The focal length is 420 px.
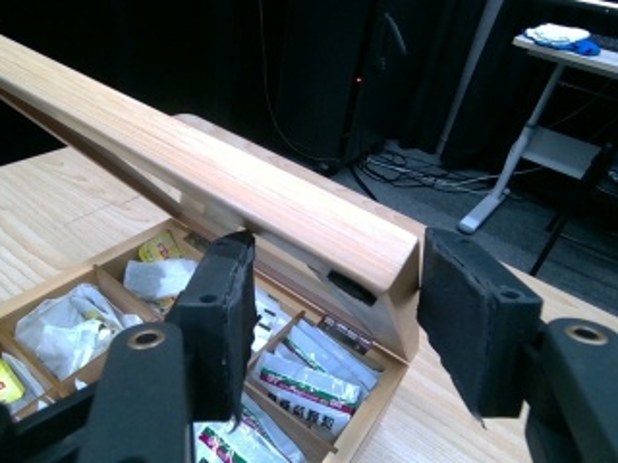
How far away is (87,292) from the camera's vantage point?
286 mm

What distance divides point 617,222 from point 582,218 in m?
0.142

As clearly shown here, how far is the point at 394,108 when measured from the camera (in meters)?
2.164

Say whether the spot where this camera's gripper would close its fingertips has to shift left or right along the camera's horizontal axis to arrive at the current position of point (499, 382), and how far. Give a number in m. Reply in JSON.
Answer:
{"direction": "right", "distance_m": 0.027}

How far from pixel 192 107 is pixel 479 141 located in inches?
59.45

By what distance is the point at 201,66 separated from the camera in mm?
1360

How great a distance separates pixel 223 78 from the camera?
4.649 ft

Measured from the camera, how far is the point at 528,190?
2110mm

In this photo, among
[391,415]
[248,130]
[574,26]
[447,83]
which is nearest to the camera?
[391,415]

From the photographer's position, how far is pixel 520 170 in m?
2.068

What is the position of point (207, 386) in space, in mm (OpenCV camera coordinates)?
(-18, 27, 73)

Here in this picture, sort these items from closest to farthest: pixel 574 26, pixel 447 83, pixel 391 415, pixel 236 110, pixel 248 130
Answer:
pixel 391 415
pixel 236 110
pixel 248 130
pixel 574 26
pixel 447 83

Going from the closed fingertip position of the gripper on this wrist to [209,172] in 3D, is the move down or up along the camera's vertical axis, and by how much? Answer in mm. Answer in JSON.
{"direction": "up", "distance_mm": 20}

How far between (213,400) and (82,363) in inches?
8.32

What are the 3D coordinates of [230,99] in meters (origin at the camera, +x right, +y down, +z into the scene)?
(-0.283, -0.477, 1.507)

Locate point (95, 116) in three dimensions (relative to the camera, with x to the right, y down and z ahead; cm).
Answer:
(-6.2, -3.3, 12.0)

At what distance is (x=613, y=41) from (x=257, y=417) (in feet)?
6.176

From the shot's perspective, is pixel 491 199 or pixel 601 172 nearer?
pixel 601 172

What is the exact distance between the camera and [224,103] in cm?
148.7

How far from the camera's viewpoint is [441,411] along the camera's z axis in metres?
0.338

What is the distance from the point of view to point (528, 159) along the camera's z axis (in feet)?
6.023

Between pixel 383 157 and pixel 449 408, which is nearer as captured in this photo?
pixel 449 408

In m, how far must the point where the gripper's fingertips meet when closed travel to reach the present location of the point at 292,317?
0.199

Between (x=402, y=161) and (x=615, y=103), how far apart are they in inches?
36.93

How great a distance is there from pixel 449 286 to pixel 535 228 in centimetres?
208.0

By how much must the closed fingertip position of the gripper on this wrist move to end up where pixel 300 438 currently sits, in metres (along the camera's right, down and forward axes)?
(-0.012, 0.109, 0.121)
